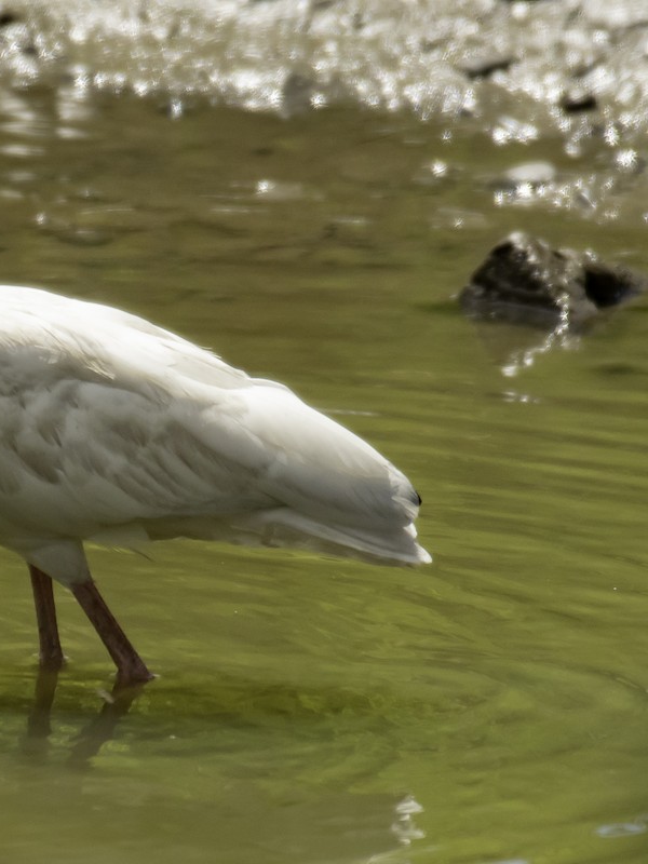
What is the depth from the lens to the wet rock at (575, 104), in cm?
1714.1
